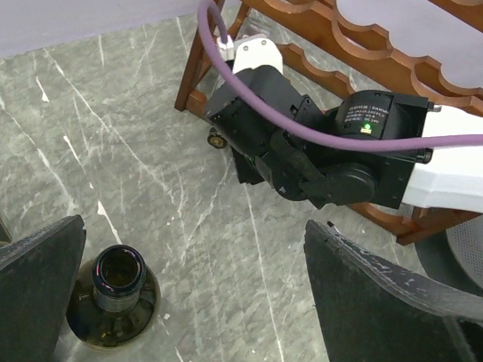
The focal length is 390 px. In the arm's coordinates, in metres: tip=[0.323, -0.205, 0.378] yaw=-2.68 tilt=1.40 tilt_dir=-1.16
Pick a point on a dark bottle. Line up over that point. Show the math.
Dark bottle: at (116, 292)
Going straight down, the gripper lands at: (145, 307)
Gap right in the image ≈ -0.024 m
Gap up in the image ≈ -0.009 m (measured parallel to the ground, though from here the point appears above the landing spot)
Image right, in the arm's axes = (cos(yaw), sin(yaw)) = (cos(-2.68), sin(-2.68)) = (-0.895, -0.445)
Image up, in the arm's axes = (-sin(yaw), cos(yaw)) = (0.445, -0.895)
Move = gap right × image right + gap up × image up = -0.024 × (-0.895, -0.445) + (-0.009) × (0.445, -0.895) = (0.017, 0.019) m
New position = tip + move = (0.323, -0.205) + (0.017, 0.019) = (0.340, -0.186) m
Distance to move = √(0.017² + 0.019²) = 0.025 m
Lined up before the move (within 0.02 m)? 0.025 ≥ 0.02, so no
